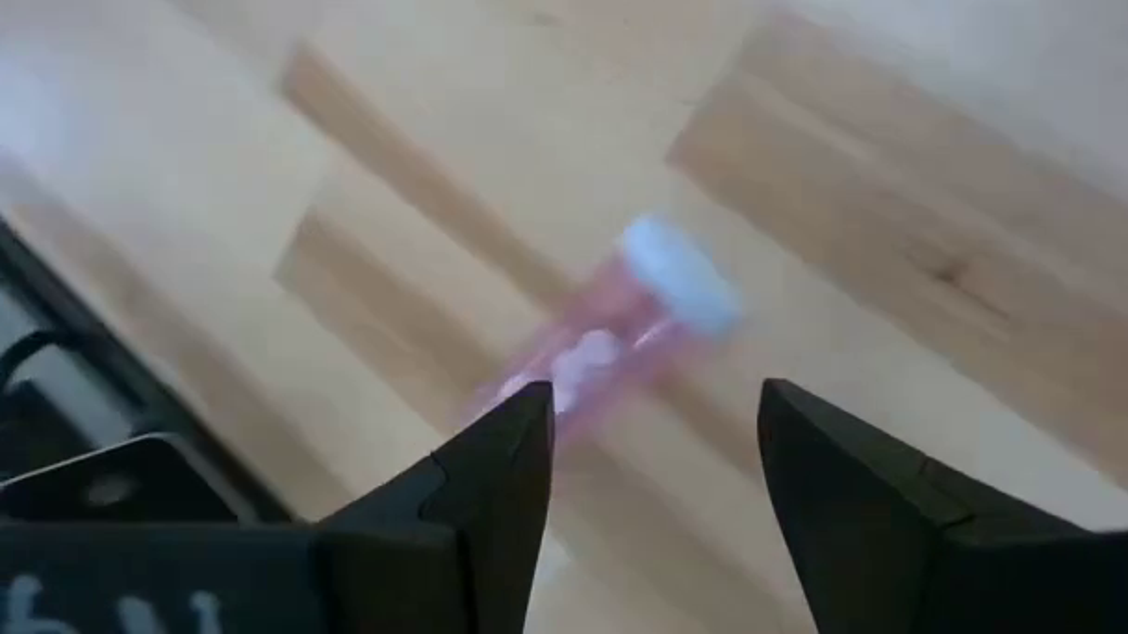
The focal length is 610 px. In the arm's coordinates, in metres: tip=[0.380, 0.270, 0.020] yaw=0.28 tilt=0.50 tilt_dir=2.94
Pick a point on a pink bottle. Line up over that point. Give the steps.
Pink bottle: at (622, 329)
Spot straight below the gripper: (698, 377)
Gap right in the image ≈ -0.017 m
Gap up in the image ≈ 0.010 m
Image right, in the arm's axes = (cos(yaw), sin(yaw)) = (cos(0.28), sin(0.28)) = (0.961, 0.276)
Image up, in the arm's axes = (-sin(yaw), cos(yaw)) = (-0.276, 0.961)
Move = gap right * image right + gap up * image up = -0.017 * (0.961, 0.276) + 0.010 * (-0.276, 0.961) = (-0.019, 0.005) m
Target = tip + move = (0.380, 0.270) + (-0.019, 0.005) = (0.361, 0.275) m
Distance to move = sqrt((-0.019)^2 + 0.005^2) = 0.01965 m
Lined up to begin with (within 0.02 m)? 0.01965 < 0.02, so yes
